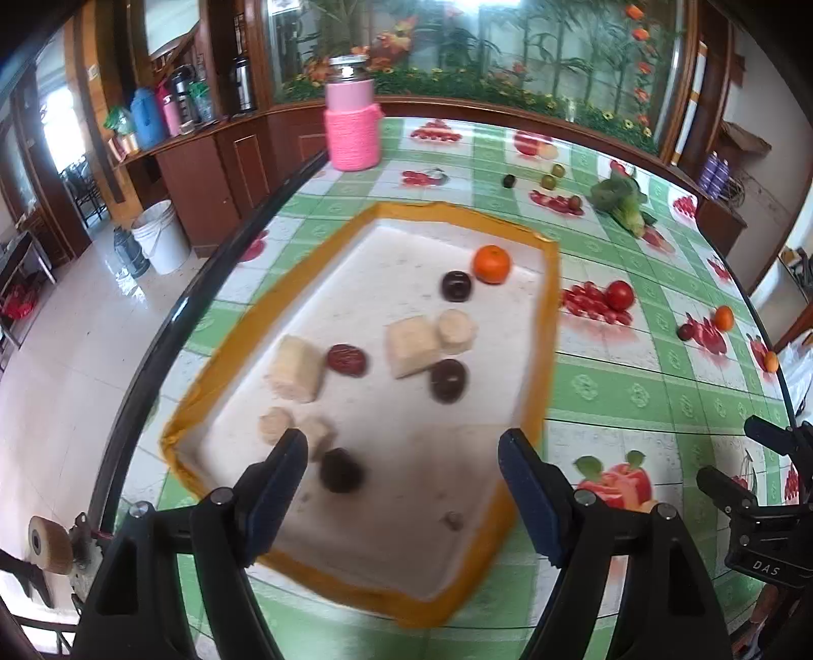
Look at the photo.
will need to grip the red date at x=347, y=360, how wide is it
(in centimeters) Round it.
2 centimeters.
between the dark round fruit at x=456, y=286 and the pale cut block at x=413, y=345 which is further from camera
The dark round fruit.
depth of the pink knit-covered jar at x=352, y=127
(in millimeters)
350 millimeters.
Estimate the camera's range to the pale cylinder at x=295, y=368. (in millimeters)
182 millimeters.
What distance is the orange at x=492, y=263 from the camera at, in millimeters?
248 millimeters.
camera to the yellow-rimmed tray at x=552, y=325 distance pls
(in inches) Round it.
7 inches.
